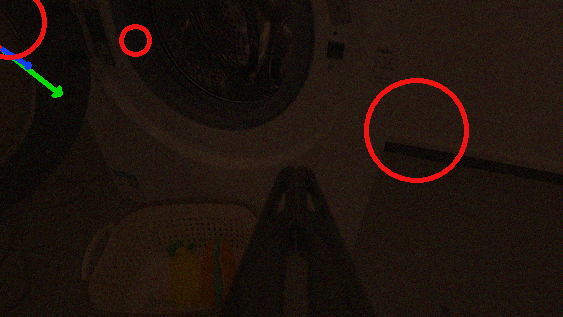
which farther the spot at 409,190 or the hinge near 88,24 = The spot at 409,190
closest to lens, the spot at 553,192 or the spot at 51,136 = The spot at 51,136
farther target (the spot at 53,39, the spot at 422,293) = The spot at 422,293
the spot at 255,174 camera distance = 558 millimeters
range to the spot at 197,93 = 585 millimeters
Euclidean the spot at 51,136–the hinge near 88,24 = 198 millimeters
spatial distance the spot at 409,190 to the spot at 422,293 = 343 millimeters
